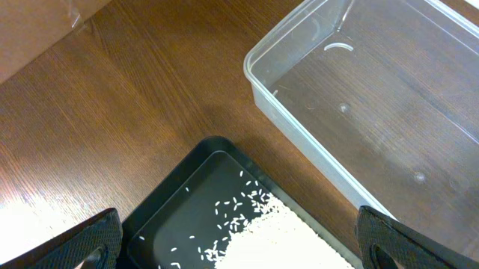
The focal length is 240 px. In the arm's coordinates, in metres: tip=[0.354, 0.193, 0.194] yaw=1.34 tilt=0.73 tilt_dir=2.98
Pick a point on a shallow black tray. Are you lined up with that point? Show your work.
Shallow black tray: at (174, 216)
Spot straight below the gripper: (248, 208)
Offset right in the image ≈ -0.089 m
Offset up in the image ≈ -0.012 m
Image right, in the arm's axes = (cos(yaw), sin(yaw)) = (cos(1.34), sin(1.34)) = (0.229, 0.973)
Image up, in the arm's axes = (-sin(yaw), cos(yaw)) = (-0.973, 0.229)
Move = offset right × image right + offset up × image up = -0.089 × (0.229, 0.973) + (-0.012) × (-0.973, 0.229) = (-0.009, -0.089) m
Goal = tip + move = (0.354, 0.193) + (-0.009, -0.089) = (0.345, 0.104) m
Length of the move = √((-0.009)² + (-0.089)²) = 0.089 m
Lined up (within 0.02 m)? 0.089 ≥ 0.02, so no
